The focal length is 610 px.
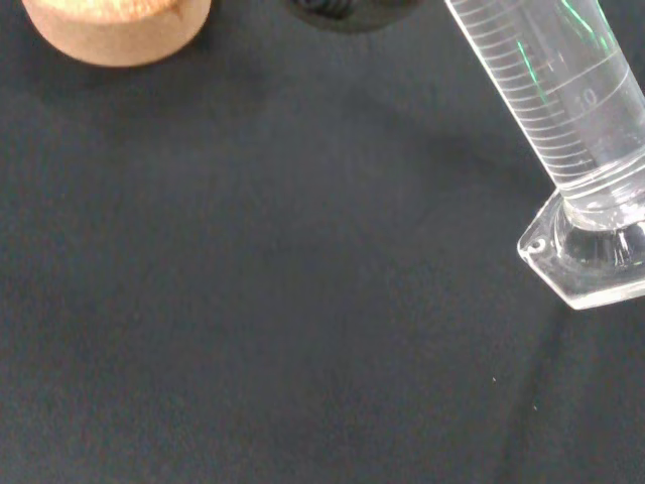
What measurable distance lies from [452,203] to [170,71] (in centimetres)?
13.3

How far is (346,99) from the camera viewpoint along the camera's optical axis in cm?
27.3

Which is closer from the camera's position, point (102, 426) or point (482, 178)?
point (102, 426)

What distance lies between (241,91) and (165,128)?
3.6 centimetres

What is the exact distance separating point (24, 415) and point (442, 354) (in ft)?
0.50

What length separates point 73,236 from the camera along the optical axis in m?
0.24

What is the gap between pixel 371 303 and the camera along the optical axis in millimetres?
244

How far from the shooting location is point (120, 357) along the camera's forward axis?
0.22 m

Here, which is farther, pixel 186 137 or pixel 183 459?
pixel 186 137

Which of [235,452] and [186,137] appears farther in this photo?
[186,137]

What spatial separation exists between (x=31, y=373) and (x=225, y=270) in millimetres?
76

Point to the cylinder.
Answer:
[550,90]

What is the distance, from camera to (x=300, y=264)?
9.65 inches

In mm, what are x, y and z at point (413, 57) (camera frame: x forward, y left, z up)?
(285, -41, 85)

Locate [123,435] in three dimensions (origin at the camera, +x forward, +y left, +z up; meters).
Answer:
(0.216, 0.070, -0.067)

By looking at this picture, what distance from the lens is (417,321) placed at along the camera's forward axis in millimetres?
245

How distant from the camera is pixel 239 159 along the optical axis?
256mm

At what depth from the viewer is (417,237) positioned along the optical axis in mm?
256
